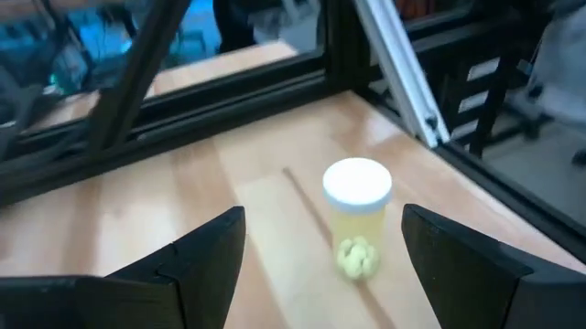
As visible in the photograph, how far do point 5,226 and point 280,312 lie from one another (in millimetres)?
215

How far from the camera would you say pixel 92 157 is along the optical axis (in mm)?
234

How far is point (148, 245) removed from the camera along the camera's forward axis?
0.182m

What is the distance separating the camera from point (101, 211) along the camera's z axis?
8.28 inches

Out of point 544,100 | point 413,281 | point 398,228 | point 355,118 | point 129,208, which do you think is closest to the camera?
point 413,281

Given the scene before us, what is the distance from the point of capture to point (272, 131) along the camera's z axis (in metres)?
0.258

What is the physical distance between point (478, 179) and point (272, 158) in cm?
14.1

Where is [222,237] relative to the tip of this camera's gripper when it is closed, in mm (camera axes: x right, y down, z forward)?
(-30, 0, -29)

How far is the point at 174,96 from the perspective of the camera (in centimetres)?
27.8

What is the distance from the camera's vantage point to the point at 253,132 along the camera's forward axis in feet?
0.852

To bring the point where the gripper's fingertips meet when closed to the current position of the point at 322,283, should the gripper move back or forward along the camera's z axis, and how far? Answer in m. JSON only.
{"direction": "forward", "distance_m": 0.040}

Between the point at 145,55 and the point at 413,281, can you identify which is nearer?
the point at 413,281

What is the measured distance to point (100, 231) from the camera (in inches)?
7.72

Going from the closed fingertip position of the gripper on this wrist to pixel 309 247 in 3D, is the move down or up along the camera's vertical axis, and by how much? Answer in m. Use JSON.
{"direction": "down", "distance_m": 0.026}

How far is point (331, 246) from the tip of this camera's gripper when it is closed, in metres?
0.062

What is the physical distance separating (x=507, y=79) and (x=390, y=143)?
0.842ft

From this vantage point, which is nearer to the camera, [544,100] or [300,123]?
[300,123]

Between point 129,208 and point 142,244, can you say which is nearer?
point 142,244

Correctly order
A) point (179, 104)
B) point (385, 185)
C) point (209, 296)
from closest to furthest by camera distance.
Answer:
point (209, 296) → point (385, 185) → point (179, 104)

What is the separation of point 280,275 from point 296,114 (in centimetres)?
15.7

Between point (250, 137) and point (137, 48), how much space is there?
10.5 centimetres

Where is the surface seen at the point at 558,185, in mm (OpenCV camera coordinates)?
(1046, 70, 1170)

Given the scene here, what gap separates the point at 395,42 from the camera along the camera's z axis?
0.224 meters

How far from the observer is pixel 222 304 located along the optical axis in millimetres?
84

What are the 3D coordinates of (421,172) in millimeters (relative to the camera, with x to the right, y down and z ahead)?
(84, 3, 198)

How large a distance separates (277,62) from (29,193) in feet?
0.800

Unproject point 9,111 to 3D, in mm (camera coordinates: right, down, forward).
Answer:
(-267, -53, 274)
